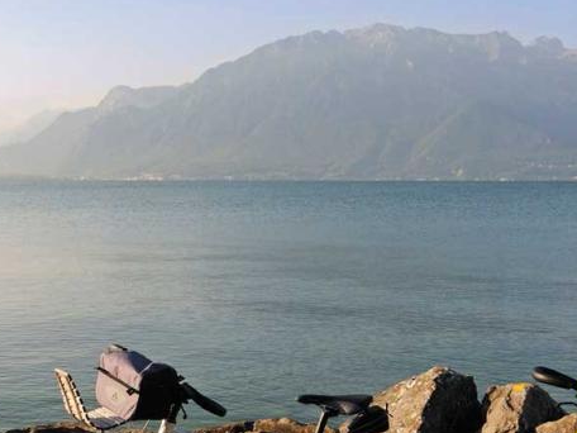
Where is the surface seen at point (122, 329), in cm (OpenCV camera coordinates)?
(-388, 265, 2436)

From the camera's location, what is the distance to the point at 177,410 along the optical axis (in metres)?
4.32

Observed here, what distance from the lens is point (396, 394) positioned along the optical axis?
13.5 m

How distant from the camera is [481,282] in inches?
1456

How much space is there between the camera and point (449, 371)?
13.5 metres

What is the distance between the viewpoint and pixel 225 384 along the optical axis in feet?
60.9

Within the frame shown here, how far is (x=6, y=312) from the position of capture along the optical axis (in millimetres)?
26820

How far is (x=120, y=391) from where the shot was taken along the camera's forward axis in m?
4.23

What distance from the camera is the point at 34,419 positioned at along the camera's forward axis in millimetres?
15491

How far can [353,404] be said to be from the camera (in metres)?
4.64
